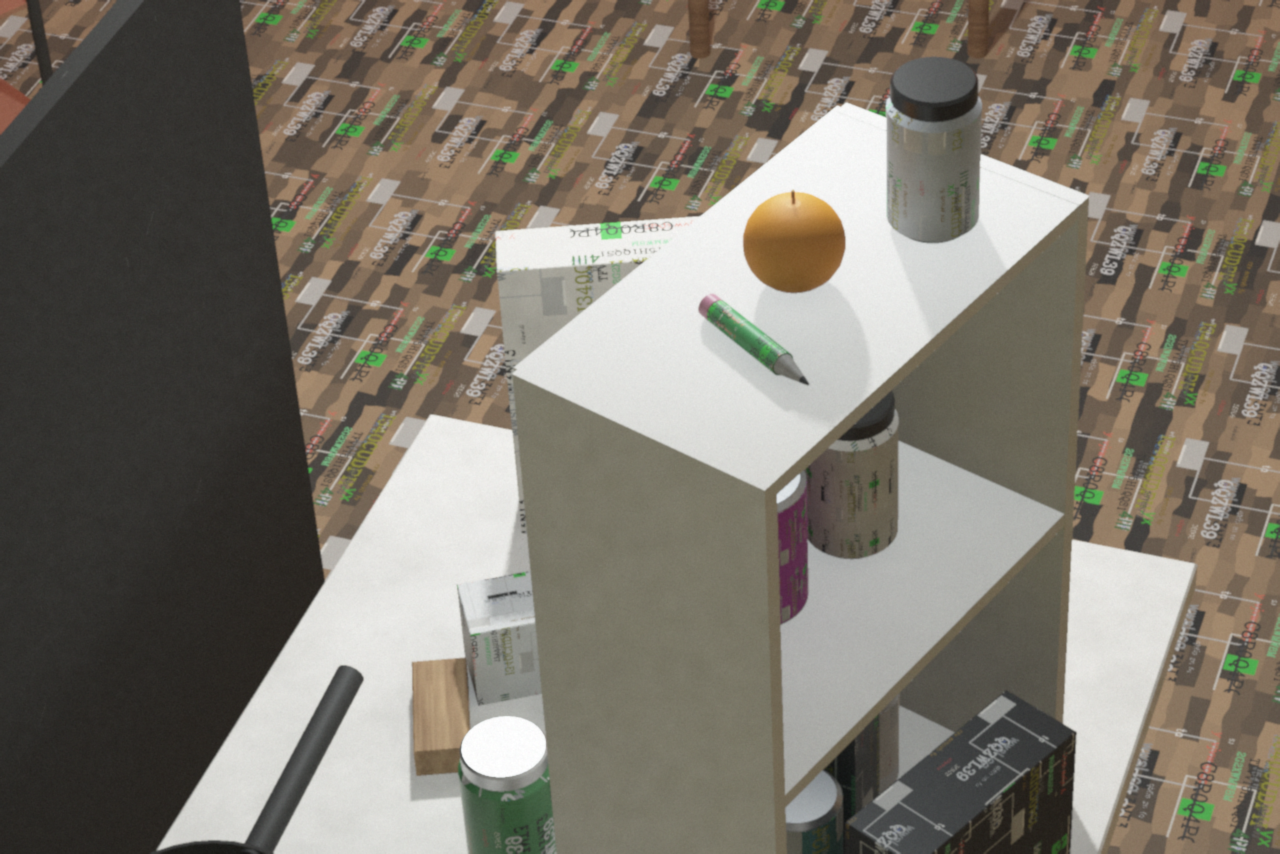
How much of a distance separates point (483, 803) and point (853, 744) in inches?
10.50

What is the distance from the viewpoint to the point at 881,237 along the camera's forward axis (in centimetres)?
211.7

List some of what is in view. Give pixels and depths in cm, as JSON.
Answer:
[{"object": "marker", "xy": [750, 338], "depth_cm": 201.8}, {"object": "jar", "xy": [506, 789], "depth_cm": 231.6}]

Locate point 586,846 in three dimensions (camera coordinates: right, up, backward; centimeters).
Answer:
(-3.7, -29.1, -227.1)

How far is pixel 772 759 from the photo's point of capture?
207.3cm

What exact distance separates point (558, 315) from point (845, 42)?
1.989 meters

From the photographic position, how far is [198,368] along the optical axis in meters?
2.718

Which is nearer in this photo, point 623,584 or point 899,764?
point 623,584

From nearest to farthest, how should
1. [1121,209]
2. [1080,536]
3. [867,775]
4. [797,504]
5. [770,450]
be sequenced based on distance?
1. [770,450]
2. [797,504]
3. [867,775]
4. [1080,536]
5. [1121,209]

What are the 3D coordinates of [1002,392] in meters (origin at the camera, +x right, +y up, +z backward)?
(0.253, 0.024, -2.277)

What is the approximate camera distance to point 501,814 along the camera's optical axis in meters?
2.328

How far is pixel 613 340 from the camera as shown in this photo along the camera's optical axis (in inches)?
80.59

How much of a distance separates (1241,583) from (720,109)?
112.3 centimetres

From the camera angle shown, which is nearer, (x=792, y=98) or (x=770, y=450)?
(x=770, y=450)

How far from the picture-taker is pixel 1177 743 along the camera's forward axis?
3.439 m

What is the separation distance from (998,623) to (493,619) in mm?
401

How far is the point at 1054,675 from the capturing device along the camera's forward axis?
2407 mm

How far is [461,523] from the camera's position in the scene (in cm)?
275.4
